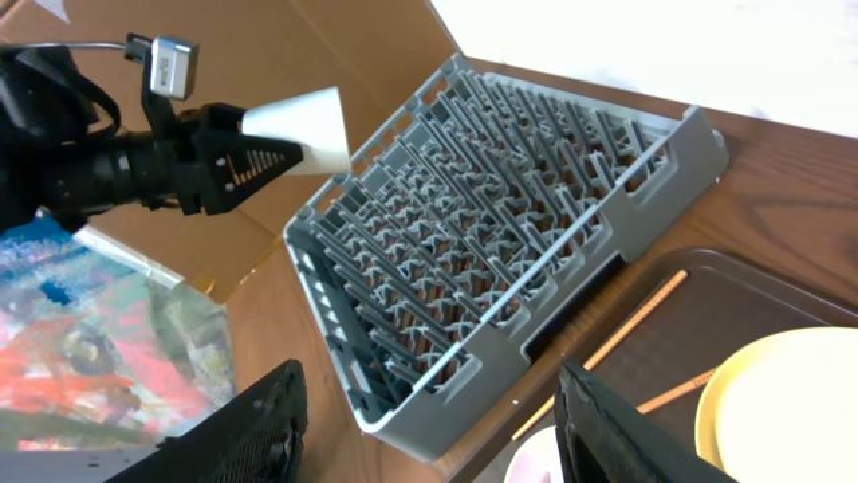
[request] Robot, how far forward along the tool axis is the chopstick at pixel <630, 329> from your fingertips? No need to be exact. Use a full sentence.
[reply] The axial distance from the jaws to the chopstick at pixel <630, 329> is 28 cm.
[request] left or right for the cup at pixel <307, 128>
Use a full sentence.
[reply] To bring the tool in line with the cup at pixel <307, 128>, nudge it left.
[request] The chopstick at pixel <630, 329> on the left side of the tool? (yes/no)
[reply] No
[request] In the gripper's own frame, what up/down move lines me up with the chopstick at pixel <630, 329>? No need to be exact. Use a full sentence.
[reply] The up/down offset of the chopstick at pixel <630, 329> from the tool axis, in the tool frame, is 19 cm down.
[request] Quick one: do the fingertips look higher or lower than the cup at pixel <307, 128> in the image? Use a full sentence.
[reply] The fingertips are lower in the image.
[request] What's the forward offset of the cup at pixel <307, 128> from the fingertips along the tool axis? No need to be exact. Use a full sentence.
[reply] Moving straight along its axis, the tool tip reaches the level of the cup at pixel <307, 128> after 29 cm.
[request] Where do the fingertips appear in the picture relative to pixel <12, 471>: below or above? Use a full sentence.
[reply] In the picture, the fingertips are above pixel <12, 471>.
